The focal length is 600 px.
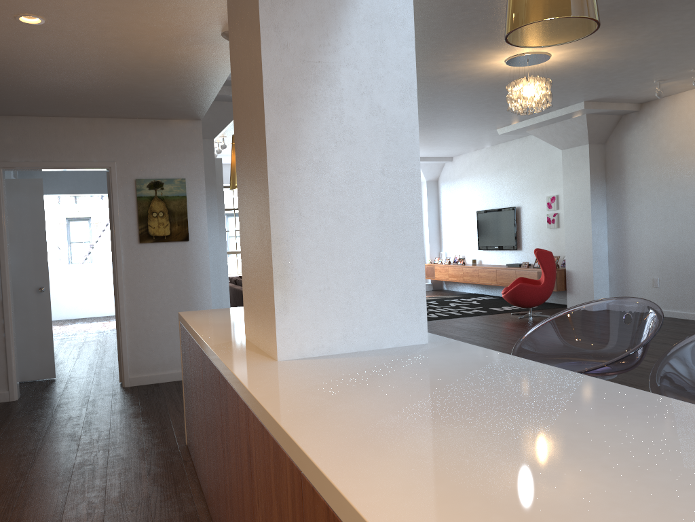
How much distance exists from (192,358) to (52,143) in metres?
3.24

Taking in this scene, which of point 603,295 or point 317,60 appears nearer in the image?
point 317,60

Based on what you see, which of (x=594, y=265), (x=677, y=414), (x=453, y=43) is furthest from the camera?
(x=594, y=265)

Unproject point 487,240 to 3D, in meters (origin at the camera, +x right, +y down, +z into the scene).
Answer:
(2.83, -0.42, 12.16)

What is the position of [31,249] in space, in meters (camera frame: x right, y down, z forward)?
(-3.18, -0.11, 6.06)

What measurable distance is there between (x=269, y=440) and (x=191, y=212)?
461 cm

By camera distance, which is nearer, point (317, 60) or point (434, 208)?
point (317, 60)

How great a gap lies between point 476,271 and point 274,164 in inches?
402

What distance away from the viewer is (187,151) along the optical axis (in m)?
5.81

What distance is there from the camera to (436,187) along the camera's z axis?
14070 millimetres

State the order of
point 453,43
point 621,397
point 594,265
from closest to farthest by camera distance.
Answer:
1. point 621,397
2. point 453,43
3. point 594,265

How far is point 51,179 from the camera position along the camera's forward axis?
25.9 feet

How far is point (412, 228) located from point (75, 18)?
7.21 feet

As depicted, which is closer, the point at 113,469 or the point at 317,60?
the point at 317,60

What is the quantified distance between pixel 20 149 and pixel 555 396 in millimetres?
5270

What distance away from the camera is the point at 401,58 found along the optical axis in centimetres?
228

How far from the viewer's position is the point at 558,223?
10.3 m

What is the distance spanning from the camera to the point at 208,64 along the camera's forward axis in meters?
4.06

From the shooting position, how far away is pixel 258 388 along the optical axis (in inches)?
68.7

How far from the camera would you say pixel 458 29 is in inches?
199

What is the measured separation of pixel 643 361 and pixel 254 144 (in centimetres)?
480

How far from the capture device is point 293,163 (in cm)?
214

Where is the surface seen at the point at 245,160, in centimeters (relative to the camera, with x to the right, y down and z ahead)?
(-42, -41, 246)
